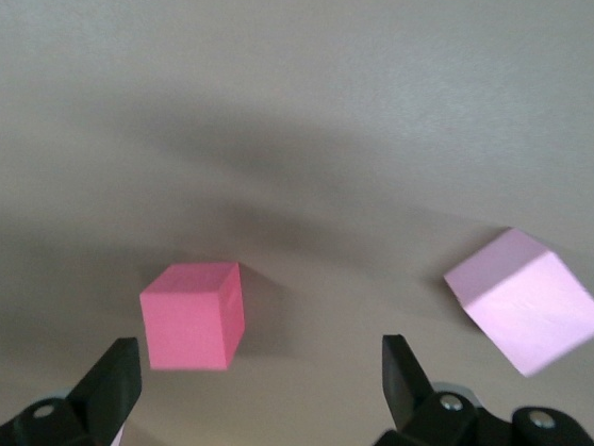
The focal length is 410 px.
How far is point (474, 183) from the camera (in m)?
0.30
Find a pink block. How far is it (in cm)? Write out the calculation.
Pixel: (514, 286)
Endpoints: (488, 335), (567, 267)
Size in the image = √((567 - 488)² + (335 - 267)²) = 104 px
Real size ≈ 6.2 cm
Distance from the camera = focal length · real size / size in the image = 410 · 6.2 / 104 = 24.4 cm
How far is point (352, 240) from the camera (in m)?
0.32
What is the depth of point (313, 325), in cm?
33.4
